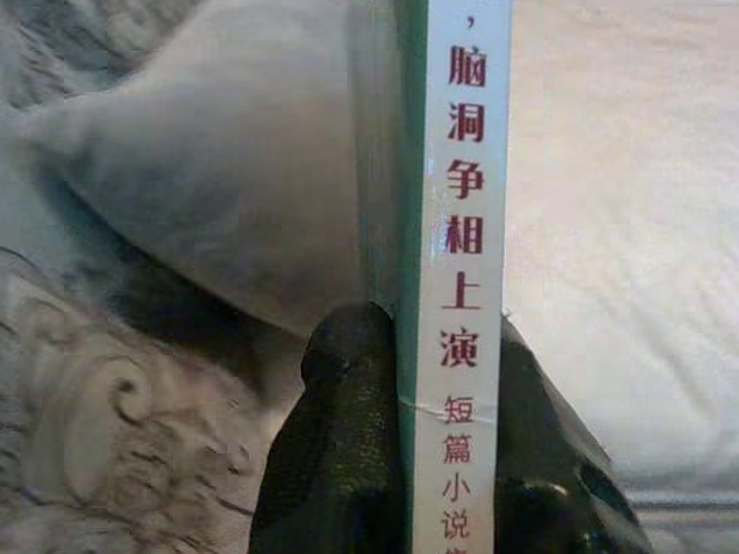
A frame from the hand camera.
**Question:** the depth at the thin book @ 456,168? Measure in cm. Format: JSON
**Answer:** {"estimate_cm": 6.3}

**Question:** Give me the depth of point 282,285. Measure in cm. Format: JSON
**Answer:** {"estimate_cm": 30.2}

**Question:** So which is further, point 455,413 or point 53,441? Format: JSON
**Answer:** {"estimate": "point 53,441"}

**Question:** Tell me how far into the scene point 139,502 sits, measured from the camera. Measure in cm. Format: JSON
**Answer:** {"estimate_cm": 25.0}

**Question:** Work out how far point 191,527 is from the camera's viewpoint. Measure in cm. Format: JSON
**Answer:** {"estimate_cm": 27.2}

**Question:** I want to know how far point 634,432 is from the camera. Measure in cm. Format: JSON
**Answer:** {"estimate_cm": 35.8}

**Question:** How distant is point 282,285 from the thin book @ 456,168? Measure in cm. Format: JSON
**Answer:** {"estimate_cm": 24.7}

